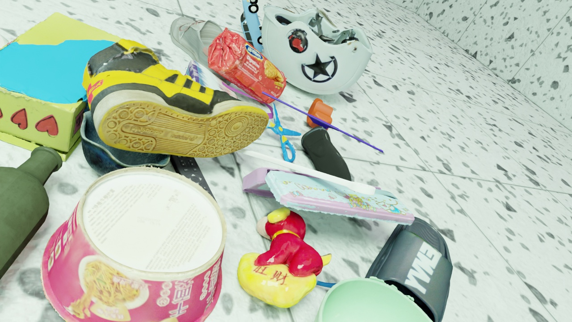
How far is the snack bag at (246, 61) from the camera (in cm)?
76.4
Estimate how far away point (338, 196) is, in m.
0.544
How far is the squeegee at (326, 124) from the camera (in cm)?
82.6
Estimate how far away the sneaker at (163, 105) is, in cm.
52.0
